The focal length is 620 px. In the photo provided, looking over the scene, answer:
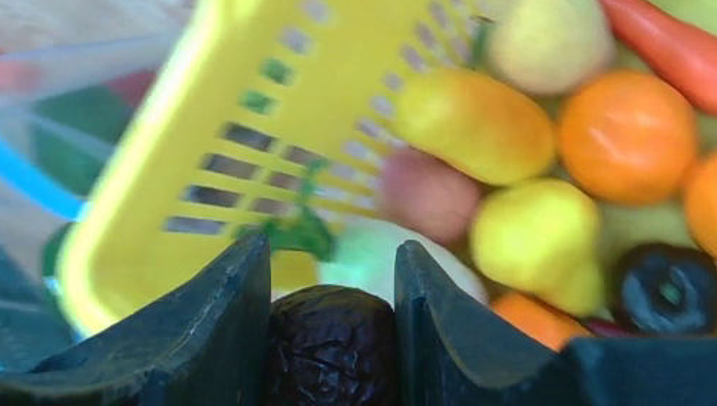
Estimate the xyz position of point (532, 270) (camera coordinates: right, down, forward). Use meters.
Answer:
(0.096, 0.037, 0.343)

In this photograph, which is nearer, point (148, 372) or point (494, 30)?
point (148, 372)

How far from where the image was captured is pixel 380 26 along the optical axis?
301 mm

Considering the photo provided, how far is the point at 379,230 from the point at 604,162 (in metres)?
0.133

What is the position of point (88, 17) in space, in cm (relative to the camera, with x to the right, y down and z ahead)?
(-24.5, -16.8, 54.7)

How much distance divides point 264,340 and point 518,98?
0.879 feet

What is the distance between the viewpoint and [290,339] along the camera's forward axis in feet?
0.434

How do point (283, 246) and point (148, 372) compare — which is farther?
point (283, 246)

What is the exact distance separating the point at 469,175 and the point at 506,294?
7.5 cm

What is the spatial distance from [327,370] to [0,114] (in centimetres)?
22.8

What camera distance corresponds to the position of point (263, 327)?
13.4 centimetres

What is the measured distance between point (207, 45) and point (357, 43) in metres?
0.092

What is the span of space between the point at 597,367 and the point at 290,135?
26.4 cm

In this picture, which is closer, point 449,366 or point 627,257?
point 449,366

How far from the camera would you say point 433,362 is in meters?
0.075

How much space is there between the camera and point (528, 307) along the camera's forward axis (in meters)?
0.350

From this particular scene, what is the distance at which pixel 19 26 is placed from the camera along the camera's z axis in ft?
1.871

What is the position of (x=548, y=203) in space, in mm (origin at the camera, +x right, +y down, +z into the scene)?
(107, 0, 348)

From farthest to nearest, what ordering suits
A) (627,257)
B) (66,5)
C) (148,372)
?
(66,5)
(627,257)
(148,372)

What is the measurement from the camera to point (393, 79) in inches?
13.27

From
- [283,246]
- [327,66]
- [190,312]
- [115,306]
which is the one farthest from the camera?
[283,246]

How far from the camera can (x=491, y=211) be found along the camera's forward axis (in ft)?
1.191

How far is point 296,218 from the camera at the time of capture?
32.0cm
